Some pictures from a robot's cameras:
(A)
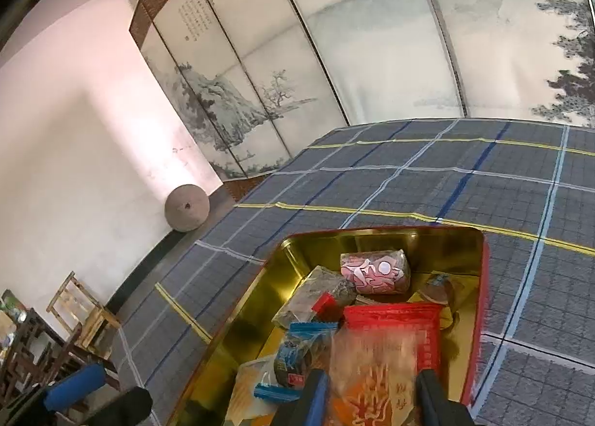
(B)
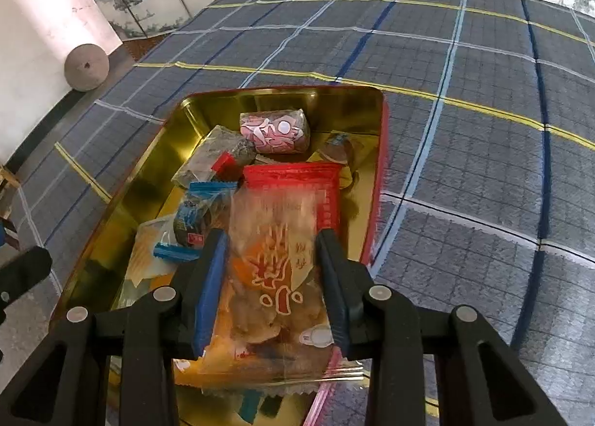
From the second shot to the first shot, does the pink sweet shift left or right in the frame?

right

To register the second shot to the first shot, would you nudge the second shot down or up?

down

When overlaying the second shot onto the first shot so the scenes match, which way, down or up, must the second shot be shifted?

down

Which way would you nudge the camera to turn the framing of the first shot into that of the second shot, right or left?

right

